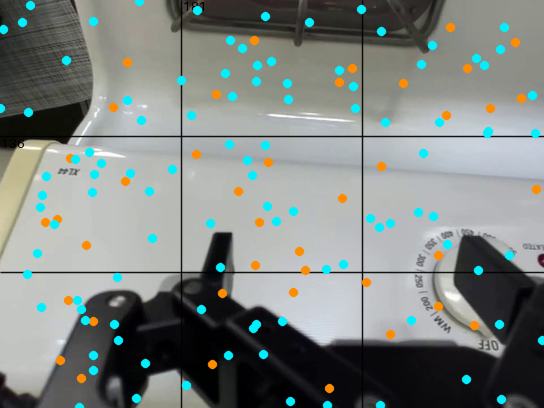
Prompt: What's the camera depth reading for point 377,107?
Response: I'd estimate 411 mm.

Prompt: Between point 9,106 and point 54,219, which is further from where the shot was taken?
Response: Point 9,106 is the more distant one.

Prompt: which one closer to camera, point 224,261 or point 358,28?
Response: I'd say point 224,261.

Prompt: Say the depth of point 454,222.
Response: The depth is 264 mm.

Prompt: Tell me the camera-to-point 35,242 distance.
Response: It's about 246 mm away.

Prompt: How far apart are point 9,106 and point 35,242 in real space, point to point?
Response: ~485 mm

